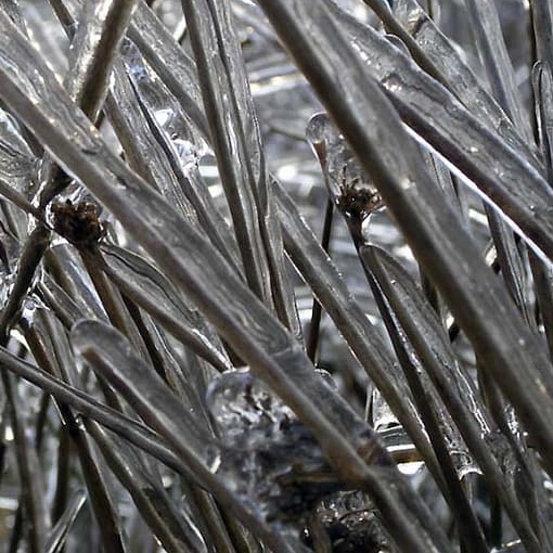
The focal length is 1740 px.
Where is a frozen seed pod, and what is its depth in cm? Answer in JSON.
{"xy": [268, 451], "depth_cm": 18.4}
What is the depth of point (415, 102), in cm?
18.7
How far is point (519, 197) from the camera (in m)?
0.18
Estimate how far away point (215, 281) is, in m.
0.17
